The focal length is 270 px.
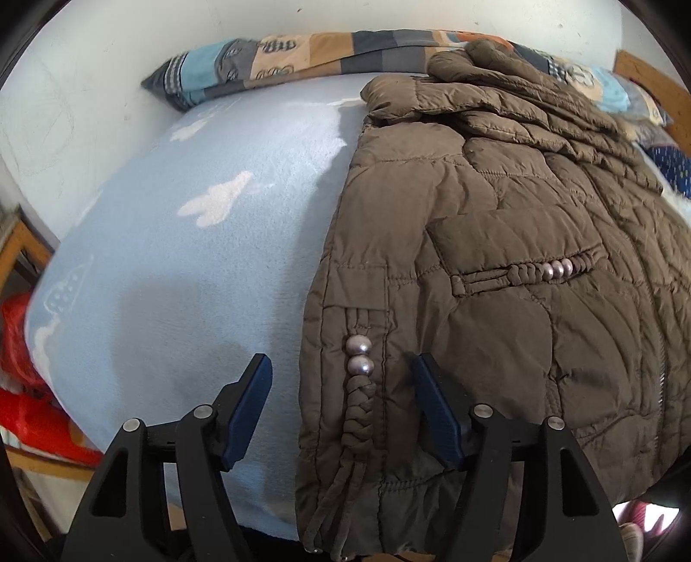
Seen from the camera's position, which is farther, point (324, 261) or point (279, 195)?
point (279, 195)

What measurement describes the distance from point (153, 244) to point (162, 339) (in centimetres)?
12.7

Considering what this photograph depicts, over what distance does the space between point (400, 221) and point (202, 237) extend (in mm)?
183

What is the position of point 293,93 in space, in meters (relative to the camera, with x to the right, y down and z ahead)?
(-0.110, -0.441, 0.479)

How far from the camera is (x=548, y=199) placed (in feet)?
0.50

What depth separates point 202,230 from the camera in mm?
232

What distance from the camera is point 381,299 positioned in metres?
0.13

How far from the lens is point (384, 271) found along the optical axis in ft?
0.45

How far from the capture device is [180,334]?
17.0 centimetres

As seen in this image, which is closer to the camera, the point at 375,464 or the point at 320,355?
the point at 375,464

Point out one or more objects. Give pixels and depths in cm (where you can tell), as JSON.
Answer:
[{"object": "patchwork quilt", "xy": [302, 56]}, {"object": "light blue bed sheet", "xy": [194, 268], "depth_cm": 20.4}, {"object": "brown quilted jacket", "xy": [496, 241], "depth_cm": 13.3}]

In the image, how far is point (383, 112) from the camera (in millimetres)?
232

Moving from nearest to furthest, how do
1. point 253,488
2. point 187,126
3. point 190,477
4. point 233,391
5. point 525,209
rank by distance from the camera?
point 190,477
point 233,391
point 253,488
point 525,209
point 187,126

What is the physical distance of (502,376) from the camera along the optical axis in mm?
101

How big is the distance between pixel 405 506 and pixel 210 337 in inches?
6.12

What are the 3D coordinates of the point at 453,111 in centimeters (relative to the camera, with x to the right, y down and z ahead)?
(11.4, -18.1, 21.2)

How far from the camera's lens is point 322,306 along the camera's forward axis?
129mm

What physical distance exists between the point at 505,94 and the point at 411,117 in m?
0.12
